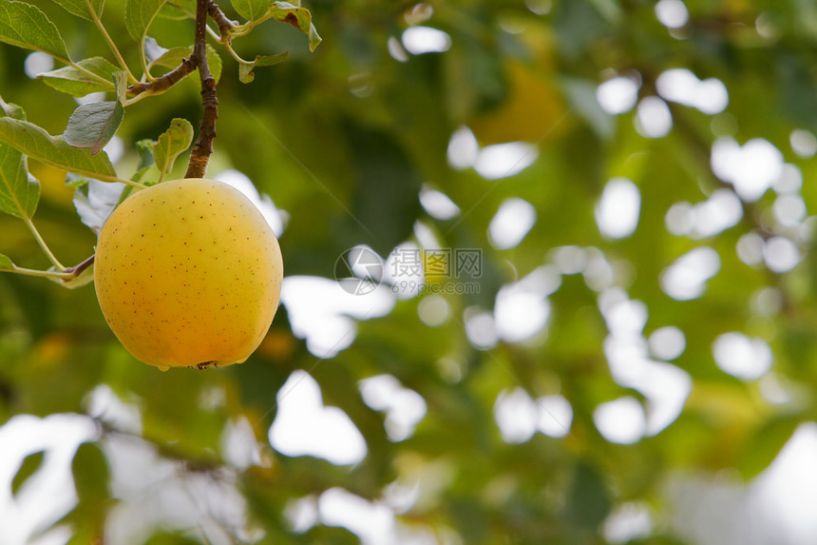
From the lens, the yellow apple at (189, 274) is about 47 centimetres away.
The range from the camera to the green leaf at (82, 77) is 49 centimetres.
The z-distance from the camera to the point at (190, 196) is 47 centimetres.
The camera is separated from the leaf stem at (44, 244) by 49 centimetres.
